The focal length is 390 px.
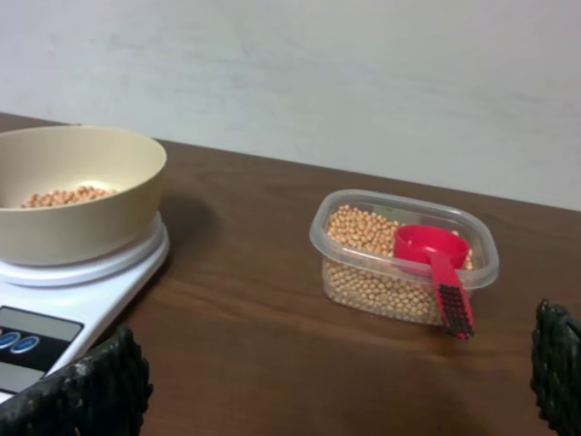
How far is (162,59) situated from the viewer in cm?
60.3

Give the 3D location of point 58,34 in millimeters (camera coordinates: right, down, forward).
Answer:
(-350, -279, 625)

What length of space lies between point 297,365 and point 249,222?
0.21 metres

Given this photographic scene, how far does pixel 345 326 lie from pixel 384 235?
94mm

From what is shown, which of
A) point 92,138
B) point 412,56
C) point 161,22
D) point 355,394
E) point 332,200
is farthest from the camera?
point 161,22

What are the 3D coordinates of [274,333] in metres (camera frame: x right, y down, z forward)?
(-0.012, 0.094, 0.323)

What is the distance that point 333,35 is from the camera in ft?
1.73

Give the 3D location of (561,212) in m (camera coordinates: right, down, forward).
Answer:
(0.402, -0.008, 0.546)

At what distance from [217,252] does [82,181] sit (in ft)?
0.49

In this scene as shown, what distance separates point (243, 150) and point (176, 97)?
5.14 inches

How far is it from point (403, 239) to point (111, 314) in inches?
9.87

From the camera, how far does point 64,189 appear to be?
40.6cm

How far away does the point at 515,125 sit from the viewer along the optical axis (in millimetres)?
519

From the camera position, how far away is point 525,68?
0.48 metres

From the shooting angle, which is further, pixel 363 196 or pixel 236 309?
pixel 363 196

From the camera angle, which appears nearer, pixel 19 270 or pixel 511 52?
pixel 19 270

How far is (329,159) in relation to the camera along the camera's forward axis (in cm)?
61.1

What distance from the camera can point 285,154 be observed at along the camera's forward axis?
627 millimetres

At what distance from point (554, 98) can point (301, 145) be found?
35.9 cm

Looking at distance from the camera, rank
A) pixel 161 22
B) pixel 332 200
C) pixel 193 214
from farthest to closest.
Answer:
pixel 161 22 → pixel 193 214 → pixel 332 200

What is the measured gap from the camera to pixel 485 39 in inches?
18.93

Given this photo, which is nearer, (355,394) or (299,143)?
(355,394)

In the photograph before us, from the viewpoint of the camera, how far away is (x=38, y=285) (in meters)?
0.31
